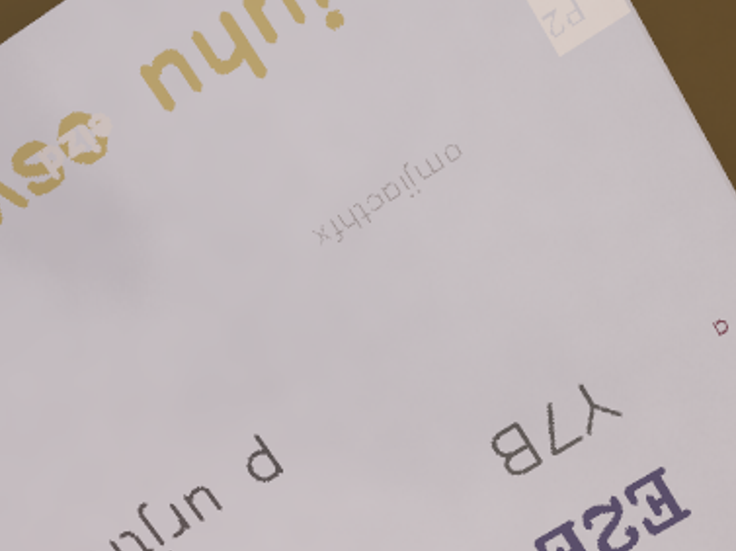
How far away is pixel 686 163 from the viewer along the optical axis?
0.203 metres

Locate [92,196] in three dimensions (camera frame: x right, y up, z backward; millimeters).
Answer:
(-50, 14, -207)

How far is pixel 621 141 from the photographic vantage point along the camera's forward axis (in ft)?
0.665

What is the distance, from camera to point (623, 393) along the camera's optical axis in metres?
0.212

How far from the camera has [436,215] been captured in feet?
0.677

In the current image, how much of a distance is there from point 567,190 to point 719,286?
3.4 centimetres

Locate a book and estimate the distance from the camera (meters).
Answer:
(383, 374), 0.212 meters

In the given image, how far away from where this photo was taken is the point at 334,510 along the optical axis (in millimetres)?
218

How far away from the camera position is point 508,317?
20.9 cm

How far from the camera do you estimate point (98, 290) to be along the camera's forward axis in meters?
0.210

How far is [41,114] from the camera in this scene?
20.5 centimetres

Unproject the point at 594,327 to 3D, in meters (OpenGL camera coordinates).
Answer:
(0.043, -0.010, -0.209)
